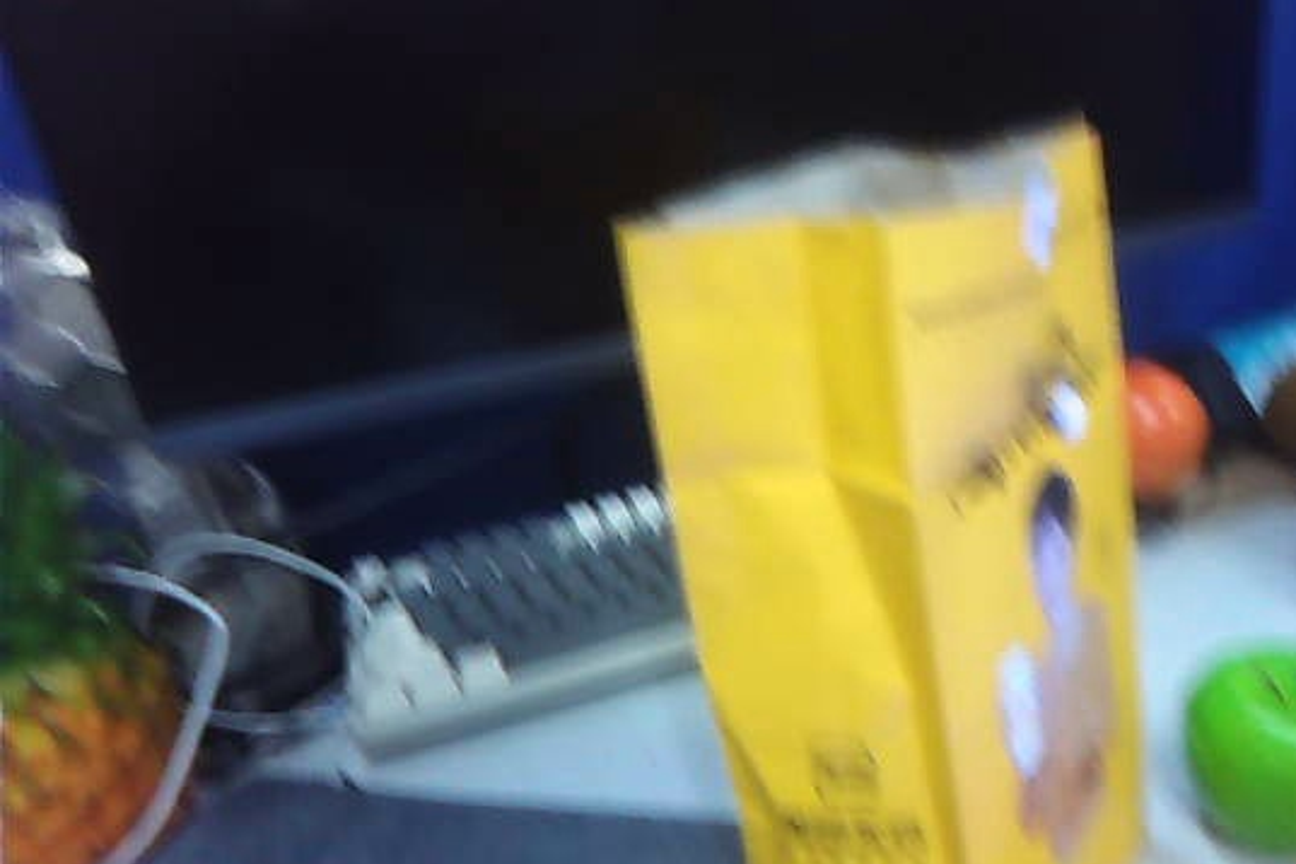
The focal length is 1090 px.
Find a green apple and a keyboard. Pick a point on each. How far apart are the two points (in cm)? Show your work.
Green apple: at (1289, 730), depth ~ 40.8 cm
Keyboard: at (534, 616), depth ~ 59.5 cm
Offset in the image plane ~ 32.5 cm
Depth offset = 59.5 - 40.8 = 18.7 cm
Straight-line distance = sqrt(offset in the image plane**2 + depth offset**2) = sqrt(32.5**2 + 18.7**2) = 37.5 cm
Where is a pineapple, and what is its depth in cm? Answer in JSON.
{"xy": [88, 696], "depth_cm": 45.4}
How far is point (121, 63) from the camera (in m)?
0.444
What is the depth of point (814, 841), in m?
0.338
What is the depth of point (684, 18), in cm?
51.0
